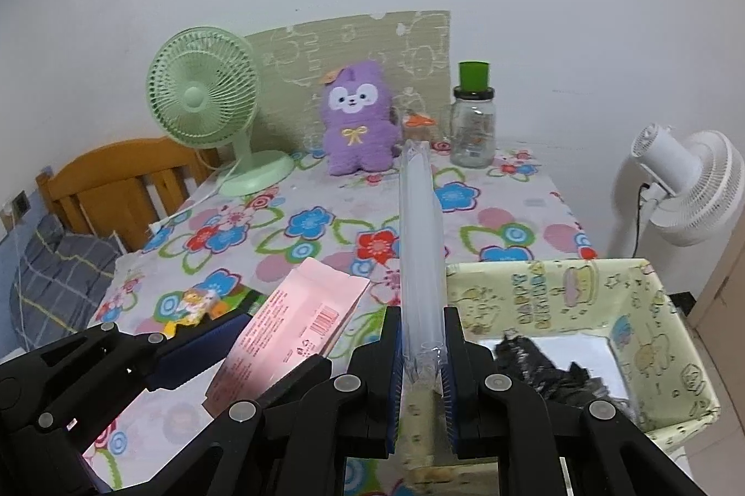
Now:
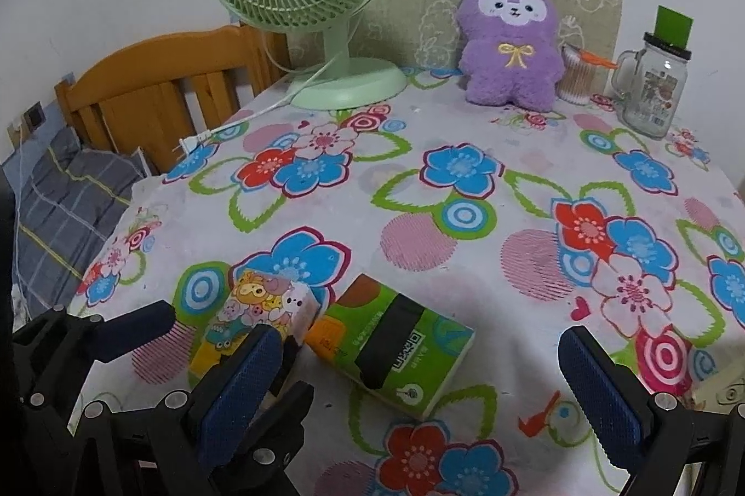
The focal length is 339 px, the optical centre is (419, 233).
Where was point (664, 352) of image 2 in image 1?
hidden
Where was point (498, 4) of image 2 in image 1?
[341, 99]
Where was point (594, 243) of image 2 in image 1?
[378, 254]
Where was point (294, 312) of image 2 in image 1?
[208, 302]
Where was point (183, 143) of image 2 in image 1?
[151, 227]
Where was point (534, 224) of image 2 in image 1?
[342, 249]
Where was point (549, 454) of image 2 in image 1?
hidden
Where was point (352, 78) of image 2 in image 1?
[255, 170]
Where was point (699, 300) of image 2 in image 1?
hidden
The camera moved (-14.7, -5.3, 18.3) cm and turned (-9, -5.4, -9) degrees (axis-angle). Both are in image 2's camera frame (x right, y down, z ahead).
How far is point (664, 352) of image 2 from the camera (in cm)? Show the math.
Same point in image 1: hidden, so can't triangulate
Depth by eye ≈ 17.1 cm
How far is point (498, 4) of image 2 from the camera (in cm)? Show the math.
Same point in image 1: (341, 99)
Lens distortion: too large to triangulate
Depth by eye ≈ 35.8 cm
